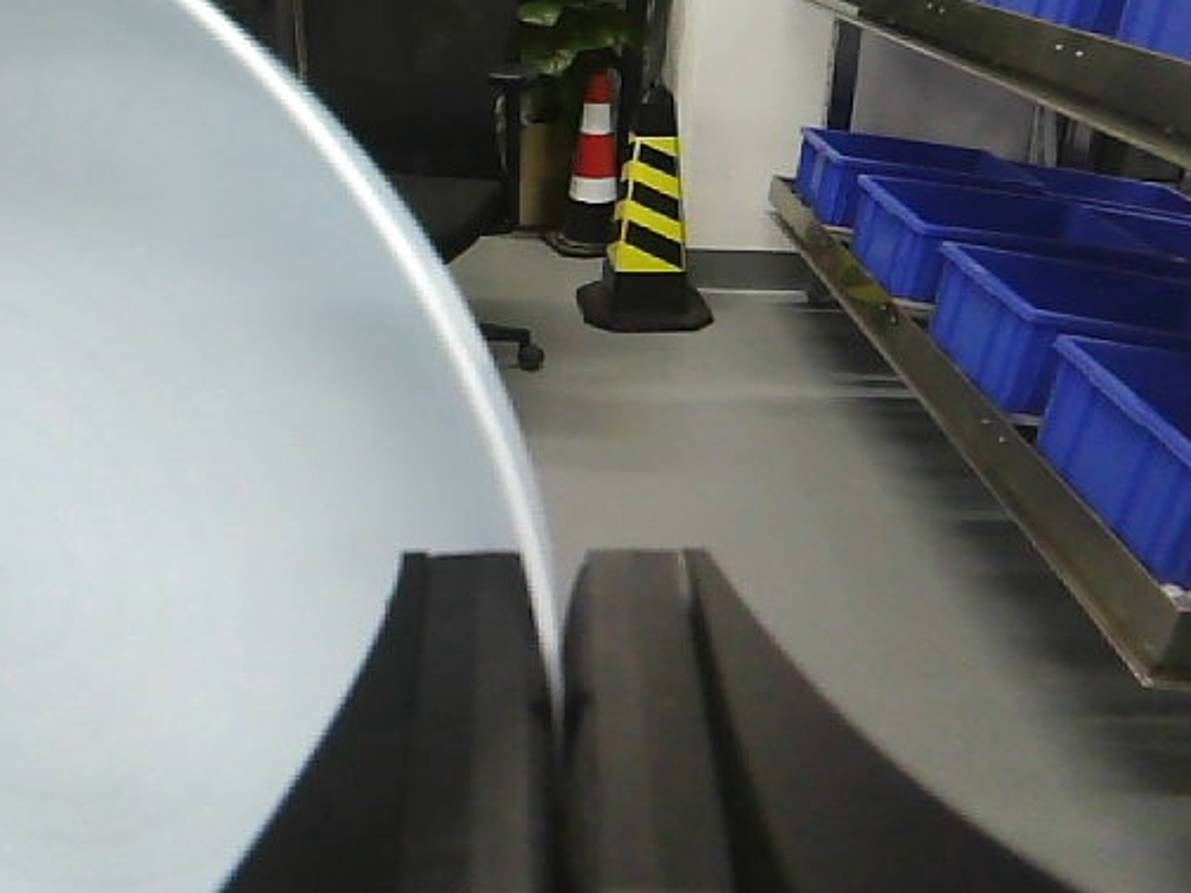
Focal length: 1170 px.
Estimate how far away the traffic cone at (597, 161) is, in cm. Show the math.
True span ≈ 43.0 cm
Opposite edges: (573, 257), (611, 110)
Span in pixels = √((611 - 573)² + (257 - 110)²) = 152 px
Depth = focal length · true span / span in pixels = 1170 · 43.0 / 152 = 331.0 cm
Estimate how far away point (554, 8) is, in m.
3.123
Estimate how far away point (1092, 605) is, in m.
1.405
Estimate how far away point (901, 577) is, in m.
1.963
